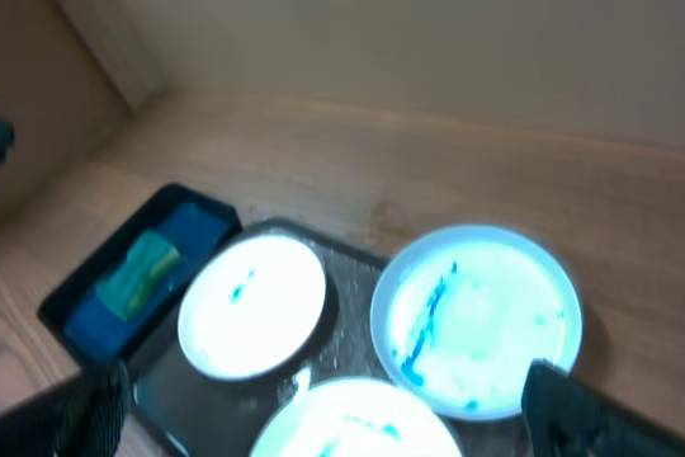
**Looking down from my wrist, is the plate at column 477, row 306 off to my left? Answer yes or no.**
no

**How far forward until the jaws are level with the plate at column 477, row 306, in metres?**
about 0.258 m

